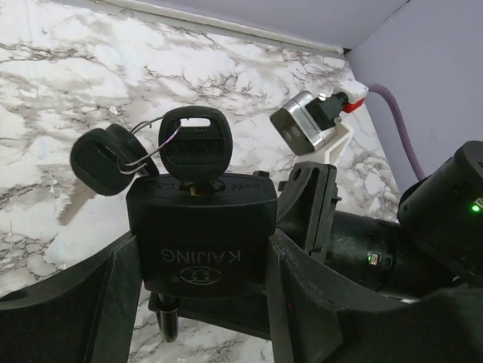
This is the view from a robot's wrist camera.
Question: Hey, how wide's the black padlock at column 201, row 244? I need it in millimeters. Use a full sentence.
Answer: The estimated width of the black padlock at column 201, row 244 is 51 millimeters.

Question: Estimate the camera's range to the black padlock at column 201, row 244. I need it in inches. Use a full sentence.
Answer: From where the picture was taken, the black padlock at column 201, row 244 is about 4.8 inches away.

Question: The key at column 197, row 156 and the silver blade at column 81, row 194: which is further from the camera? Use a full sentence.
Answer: Of the key at column 197, row 156 and the silver blade at column 81, row 194, the more distant from the viewpoint is the silver blade.

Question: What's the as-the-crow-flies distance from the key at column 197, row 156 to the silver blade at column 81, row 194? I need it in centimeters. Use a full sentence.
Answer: As the crow flies, the key at column 197, row 156 to the silver blade at column 81, row 194 is 24.6 centimeters.

